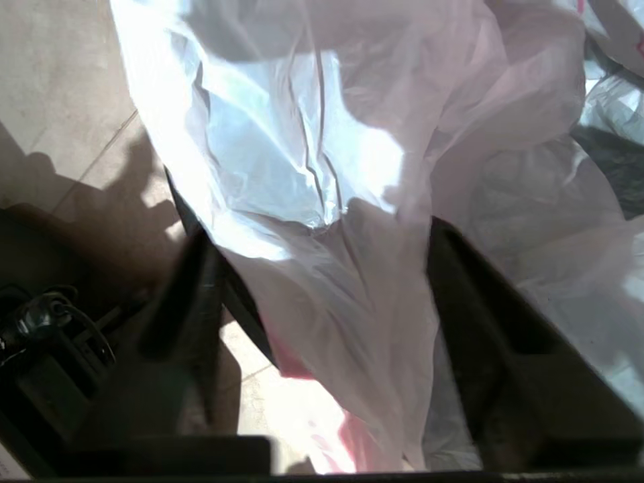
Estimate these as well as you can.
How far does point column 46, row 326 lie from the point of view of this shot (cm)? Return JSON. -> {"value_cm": 27.2}
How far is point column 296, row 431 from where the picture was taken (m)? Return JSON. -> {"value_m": 0.539}
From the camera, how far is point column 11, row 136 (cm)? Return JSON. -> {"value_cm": 48.1}
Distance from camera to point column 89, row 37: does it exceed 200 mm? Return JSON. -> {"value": true}
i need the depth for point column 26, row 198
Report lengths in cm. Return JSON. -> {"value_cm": 50.8}
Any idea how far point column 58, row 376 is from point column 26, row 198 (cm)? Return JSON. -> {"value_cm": 30.8}
